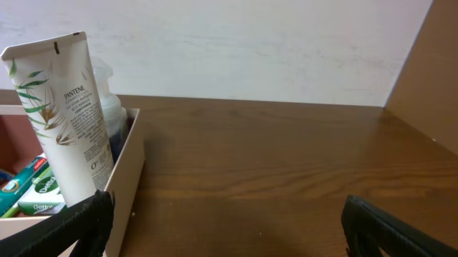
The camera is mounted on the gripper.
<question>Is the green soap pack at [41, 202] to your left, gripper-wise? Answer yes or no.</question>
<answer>yes</answer>
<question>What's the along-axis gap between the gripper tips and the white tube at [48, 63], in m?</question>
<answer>About 0.091 metres along the axis.</answer>
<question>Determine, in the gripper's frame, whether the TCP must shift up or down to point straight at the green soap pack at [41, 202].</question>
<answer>You'd move down.</answer>
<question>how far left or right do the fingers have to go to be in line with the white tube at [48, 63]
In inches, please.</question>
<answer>That's 4.9 inches left.</answer>
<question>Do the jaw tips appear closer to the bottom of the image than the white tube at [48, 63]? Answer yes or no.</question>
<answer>Yes.</answer>
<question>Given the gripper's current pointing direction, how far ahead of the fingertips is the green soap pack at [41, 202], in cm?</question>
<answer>That'd be 12.8 centimetres.</answer>
